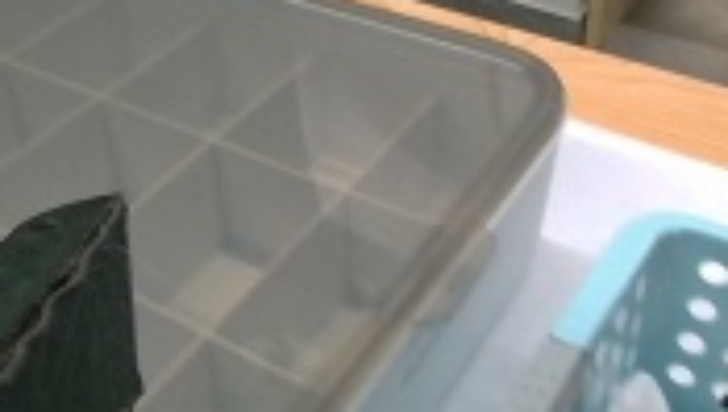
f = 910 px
1. How far away does the box near x=56, y=151 sit from the point where this was shot?
approx. 14.2in
2. Checking: how far is the spot at x=43, y=143 from my camera right now?
approx. 14.4in
3. How far is the spot at x=235, y=27 from me, looking through this camera?
approx. 16.3in
4. I want to know how far the spot at x=397, y=139 is from the box near x=56, y=151.
approx. 5.4in
5. Which of these two is further from the camera: the spot at x=131, y=72, the spot at x=393, y=235?
the spot at x=131, y=72
